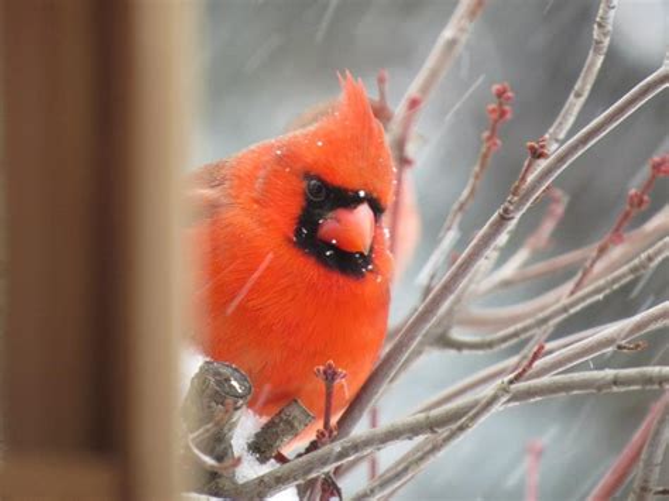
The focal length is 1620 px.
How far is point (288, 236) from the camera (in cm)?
49.8
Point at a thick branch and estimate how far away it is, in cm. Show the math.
Position in the image: (280, 431)
Edge pixels: (254, 455), (305, 408)
Apparent size = sqrt((305 - 254)**2 + (455 - 408)**2) = 69 px
Actual size ~ 2.1 cm
Depth = focal length * actual size / apparent size = 1620 * 2.1 / 69 = 49.3 cm
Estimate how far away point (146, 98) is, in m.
0.376
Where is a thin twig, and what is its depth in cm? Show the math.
Position in the image: (497, 373)
Edge pixels: (412, 412), (617, 322)
Apparent size = sqrt((617 - 412)**2 + (412 - 322)**2) = 224 px
Actual size ~ 7.1 cm
Depth = focal length * actual size / apparent size = 1620 * 7.1 / 224 = 51.3 cm
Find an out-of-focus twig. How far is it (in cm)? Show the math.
Position in the image: (473, 182)
Edge pixels: (425, 292), (507, 83)
Apparent size = sqrt((507 - 425)**2 + (292 - 83)**2) = 225 px
Actual size ~ 7.2 cm
Depth = focal length * actual size / apparent size = 1620 * 7.2 / 225 = 51.8 cm
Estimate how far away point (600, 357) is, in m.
0.476
